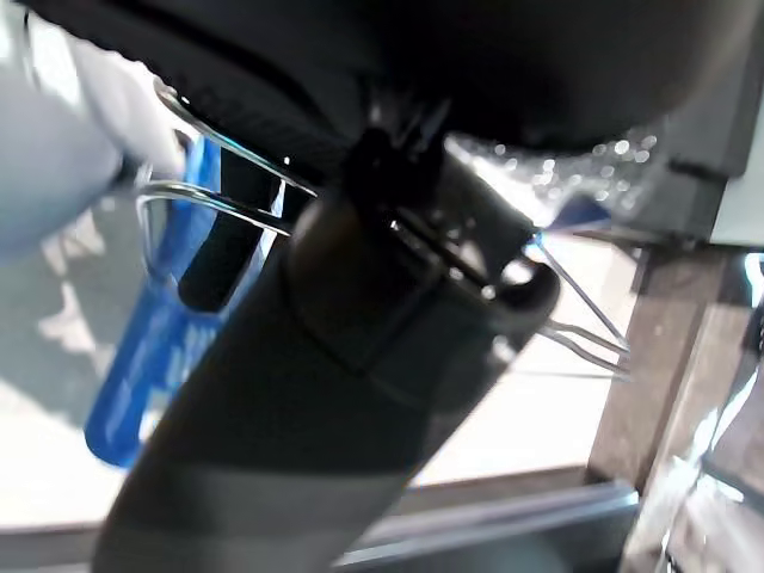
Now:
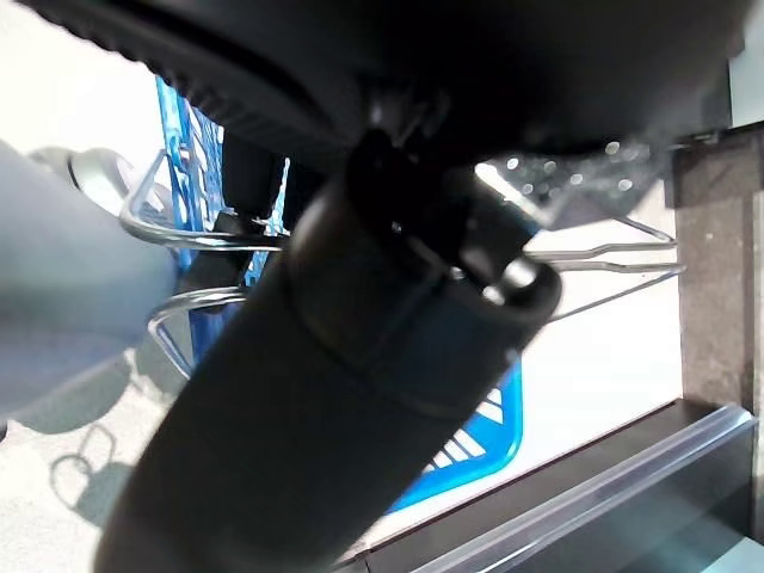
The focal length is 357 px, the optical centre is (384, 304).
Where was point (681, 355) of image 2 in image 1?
[598, 426]
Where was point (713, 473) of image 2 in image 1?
[588, 537]
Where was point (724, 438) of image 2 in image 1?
[607, 513]
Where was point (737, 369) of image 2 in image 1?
[641, 454]
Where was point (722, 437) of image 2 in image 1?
[607, 511]
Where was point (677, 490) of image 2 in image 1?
[551, 541]
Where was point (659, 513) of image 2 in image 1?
[529, 556]
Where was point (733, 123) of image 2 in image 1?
[711, 238]
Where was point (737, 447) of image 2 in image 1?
[616, 523]
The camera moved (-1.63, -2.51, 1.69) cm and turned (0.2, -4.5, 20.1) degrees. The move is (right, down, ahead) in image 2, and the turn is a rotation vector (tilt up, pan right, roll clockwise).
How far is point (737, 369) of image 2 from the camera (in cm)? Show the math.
Match in image 1: (641, 454)
Lens distortion: small
With the camera's turn undone = (641, 454) rotated by (-0.2, 4.5, -20.1) degrees = (726, 356)
Shift in y = 356 - 369 = -13 px
Pixels from centre = 356 - 304 = 52 px
Depth = (focal length * move down - pixels from centre * move ahead) / shift = (357 * (-2.51) - 52 * 1.69) / (-13) = (-896.07 - 87.88) / (-13) = -983.95 / (-13) = 75.7 cm
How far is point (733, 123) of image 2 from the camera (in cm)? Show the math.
Match in image 1: (711, 238)
Lens distortion: too large to triangulate
Depth by eye ≈ 60.1 cm
